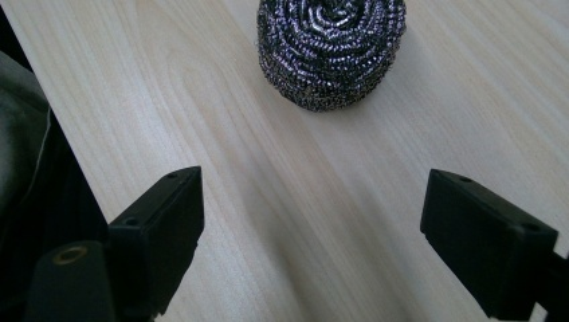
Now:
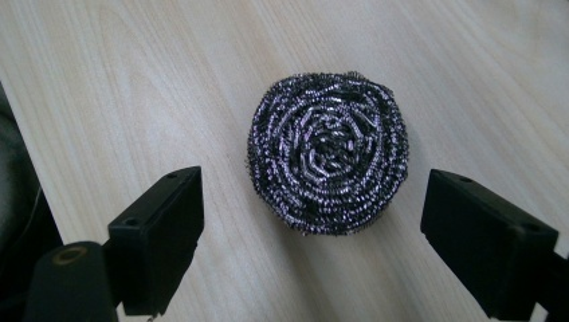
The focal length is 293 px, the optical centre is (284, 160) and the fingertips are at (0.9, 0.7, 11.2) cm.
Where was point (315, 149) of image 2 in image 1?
[322, 5]
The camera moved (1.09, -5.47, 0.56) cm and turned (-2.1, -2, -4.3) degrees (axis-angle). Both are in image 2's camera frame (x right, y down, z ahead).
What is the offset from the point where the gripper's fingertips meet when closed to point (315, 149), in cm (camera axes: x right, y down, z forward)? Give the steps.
Same point in image 1: (322, 5)
Lens distortion: small
Corrected for the turn = (322, 5) rotated by (2.1, 2, 4.3) degrees = (346, -6)
Disparity in y = -6 - 149 = -155 px
Pixels from centre = -6 - 160 = -166 px
Depth = (focal length * move down - pixels from centre * move ahead) / disparity = (293 * (-5.47) - (-166) * 0.56) / (-155) = (-1602.71 - (-92.96)) / (-155) = -1509.75 / (-155) = 9.7 cm
Right of the camera = (x - centre x) * depth / focal length = (315 - 284) * 9.7 / 293 = 1.0 cm
Down from the camera = (y - centre y) * depth / focal length = (149 - 160) * 9.7 / 293 = -0.4 cm
Offset = (right, down, depth) - fingertips = (1.0, -0.4, 9.7) - (0.9, 0.7, 11.2) = (0.1, -1.1, -1.5) cm
Between the fingers? maybe
